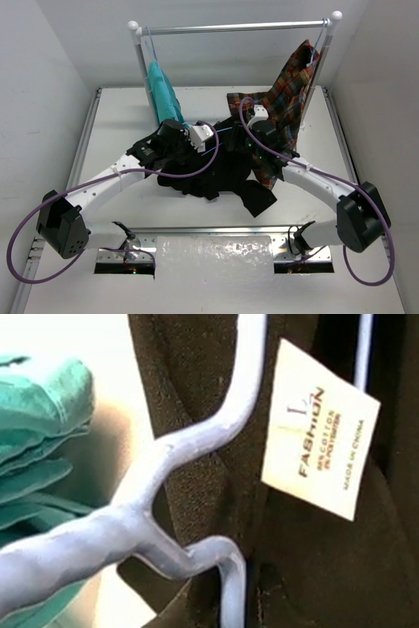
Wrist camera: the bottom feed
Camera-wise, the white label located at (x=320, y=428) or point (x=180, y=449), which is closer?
point (x=180, y=449)
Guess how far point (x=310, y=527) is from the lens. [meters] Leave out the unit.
0.157
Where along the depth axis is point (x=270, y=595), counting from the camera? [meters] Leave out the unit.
0.114
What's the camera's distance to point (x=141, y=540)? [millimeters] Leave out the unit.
98
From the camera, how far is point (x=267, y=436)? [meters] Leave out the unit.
0.127
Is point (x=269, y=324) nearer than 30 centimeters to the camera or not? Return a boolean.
true
